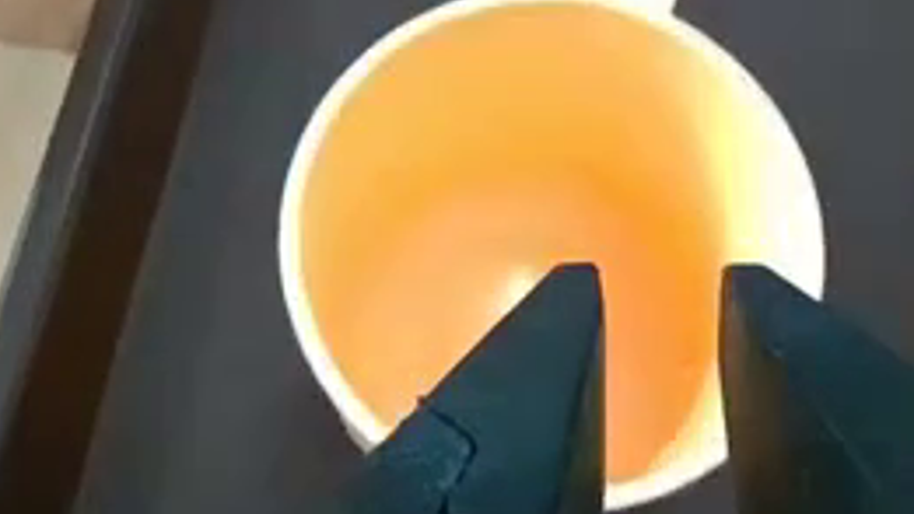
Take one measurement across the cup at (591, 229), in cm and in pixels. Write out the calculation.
Real size: about 8.6 cm
Endpoints: (312, 369), (791, 130)
Size in the image = sqrt((791 - 312)^2 + (369 - 130)^2) = 535 px
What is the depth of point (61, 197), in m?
0.244
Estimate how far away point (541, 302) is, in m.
0.096
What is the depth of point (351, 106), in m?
0.187
